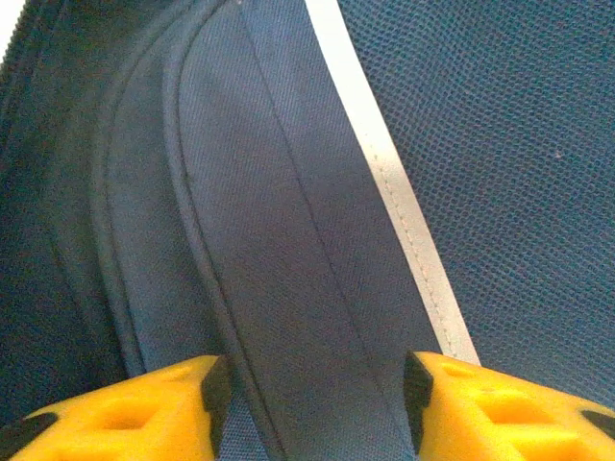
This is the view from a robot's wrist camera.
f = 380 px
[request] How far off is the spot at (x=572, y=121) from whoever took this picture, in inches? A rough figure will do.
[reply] 4 in
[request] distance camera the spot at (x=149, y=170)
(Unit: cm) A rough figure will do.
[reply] 11 cm
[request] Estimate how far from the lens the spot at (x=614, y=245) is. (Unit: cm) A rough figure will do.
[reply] 11 cm
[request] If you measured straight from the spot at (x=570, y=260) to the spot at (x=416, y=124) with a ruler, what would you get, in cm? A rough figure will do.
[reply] 6 cm
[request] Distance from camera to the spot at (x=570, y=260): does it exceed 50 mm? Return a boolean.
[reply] true
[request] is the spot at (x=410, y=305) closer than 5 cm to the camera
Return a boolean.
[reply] false
